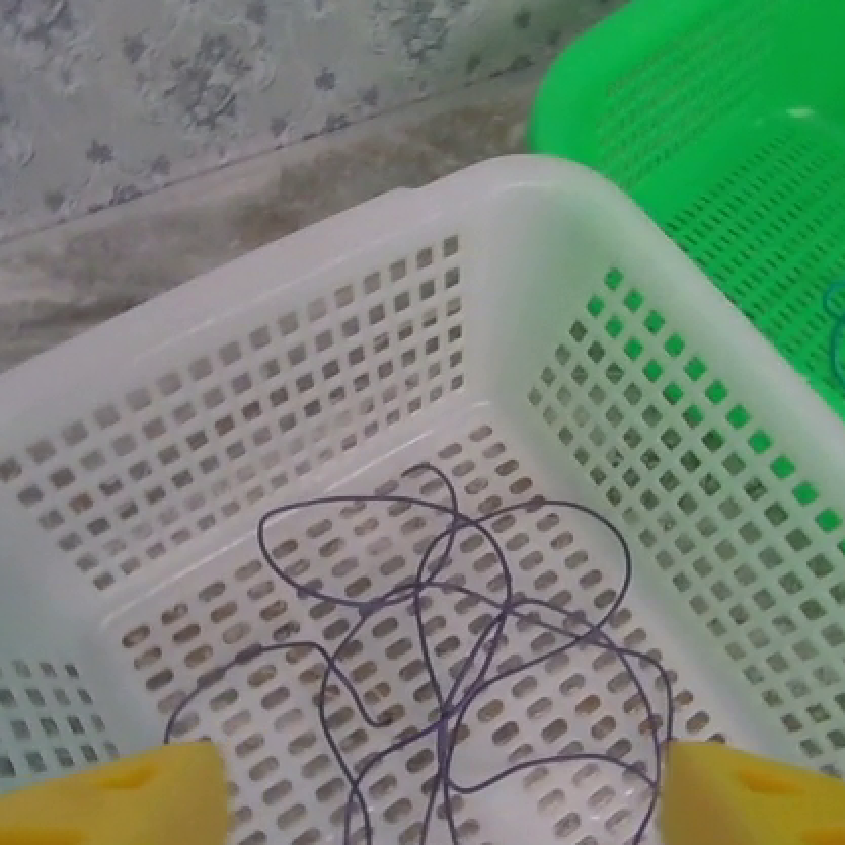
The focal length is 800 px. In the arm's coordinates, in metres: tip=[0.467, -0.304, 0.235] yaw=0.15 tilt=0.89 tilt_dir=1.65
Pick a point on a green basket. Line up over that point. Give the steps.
Green basket: pixel (685, 122)
Spot straight below the gripper: (393, 835)
Offset right in the picture ≈ 0.131 m
Offset up in the picture ≈ 0.311 m
Picture right, in the arm's axes = (cos(yaw), sin(yaw)) = (cos(0.15), sin(0.15)) = (0.989, 0.149)
Picture up, in the arm's axes = (-sin(yaw), cos(yaw)) = (-0.149, 0.989)
Move = offset right × picture right + offset up × picture up = 0.131 × (0.989, 0.149) + 0.311 × (-0.149, 0.989) = (0.083, 0.327) m
Target = tip + move = (0.467, -0.304) + (0.083, 0.327) = (0.550, 0.023) m
Distance to move = √(0.083² + 0.327²) = 0.337 m
Lined up already (within 0.02 m)? 0.337 ≥ 0.02, so no
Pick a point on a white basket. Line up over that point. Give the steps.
White basket: pixel (179, 304)
Spot straight below the gripper: (393, 835)
Offset right in the picture ≈ -0.069 m
Offset up in the picture ≈ 0.139 m
Picture right, in the arm's axes = (cos(yaw), sin(yaw)) = (cos(0.15), sin(0.15)) = (0.989, 0.149)
Picture up, in the arm's axes = (-sin(yaw), cos(yaw)) = (-0.149, 0.989)
Move = offset right × picture right + offset up × picture up = -0.069 × (0.989, 0.149) + 0.139 × (-0.149, 0.989) = (-0.089, 0.127) m
Target = tip + move = (0.467, -0.304) + (-0.089, 0.127) = (0.378, -0.177) m
Distance to move = √((-0.089)² + 0.127²) = 0.155 m
Lined up already (within 0.02 m)? 0.155 ≥ 0.02, so no
